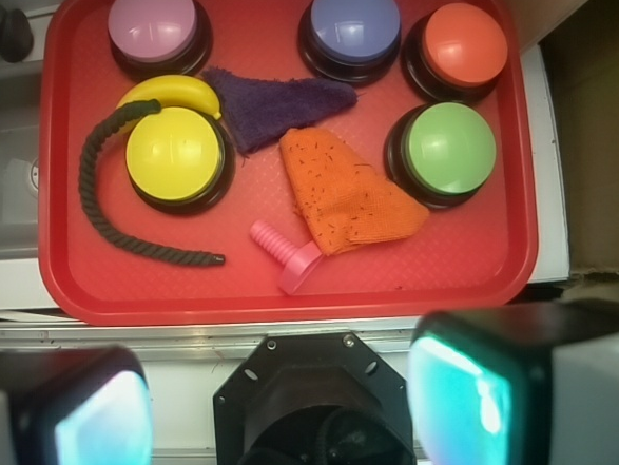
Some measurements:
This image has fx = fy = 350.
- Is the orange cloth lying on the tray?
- Yes, the orange cloth is lying on the tray.
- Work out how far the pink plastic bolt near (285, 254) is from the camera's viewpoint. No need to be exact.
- About 27 cm
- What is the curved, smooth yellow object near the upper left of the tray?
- It is a small toy banana.
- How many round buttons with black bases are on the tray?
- Five buttons
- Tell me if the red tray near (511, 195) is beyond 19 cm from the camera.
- Yes
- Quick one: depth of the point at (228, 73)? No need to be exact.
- About 28 cm
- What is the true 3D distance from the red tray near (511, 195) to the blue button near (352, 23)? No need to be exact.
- About 20 cm
